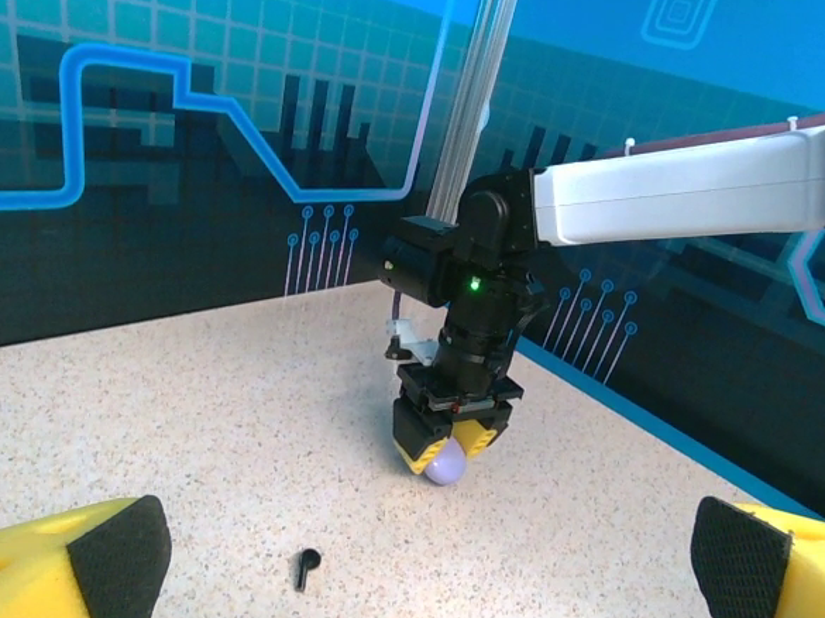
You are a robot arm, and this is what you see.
Compute the up-down displacement of the black earbud from the gripper's pointing axis in the end effector's frame. In cm, please. Use a full sentence. According to the wrist camera, the black earbud sits relative to the claw's center line at 26.8cm down.
distance left right from fingers to the case? In cm, please. Use a full sentence. The off-center distance of the case from the gripper centerline is 1.7cm to the right.
how far is the black earbud off the gripper centerline, left or right? In cm, please. Use a full sentence. Centering the tool tip on the black earbud calls for a sideways translation of 9.1cm to the left.
what's the forward distance to the case from the fingertips along the gripper's axis
In cm, please. Use a full sentence. The case lies ahead of the gripper tips, along the gripper axis, by 33.0cm.
